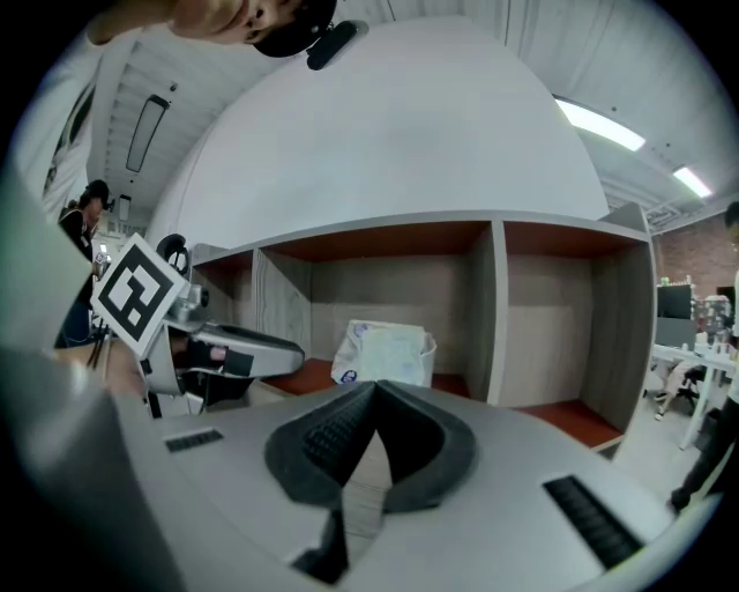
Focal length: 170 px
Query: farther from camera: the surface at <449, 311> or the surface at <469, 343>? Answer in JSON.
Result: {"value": "surface at <449, 311>"}
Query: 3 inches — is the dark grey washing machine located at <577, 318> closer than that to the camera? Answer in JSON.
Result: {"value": null}
